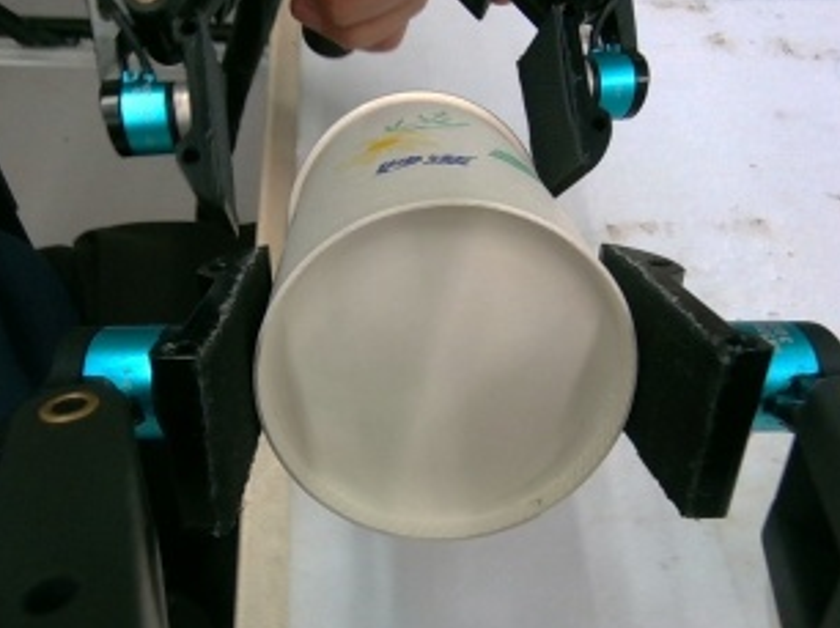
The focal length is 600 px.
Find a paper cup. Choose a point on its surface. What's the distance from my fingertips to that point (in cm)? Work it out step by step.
Where the fingertips would meet: pixel (434, 357), depth: about 11.2 cm
Paper cup: pixel (446, 371), depth: about 8.6 cm
Ahead = object depth - fingertip depth = 8.6 - 11.2 = -2.6 cm
Right of the fingertips: about 0.0 cm
Down from the fingertips: about 0.0 cm
Distance = sqrt(ahead^2 + right^2 + down^2) = sqrt((-2.6)^2 + 0.0^2 + 0.0^2) = 2.6 cm
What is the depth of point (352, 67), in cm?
32.3
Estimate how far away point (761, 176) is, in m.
0.29
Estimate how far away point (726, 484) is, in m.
0.08
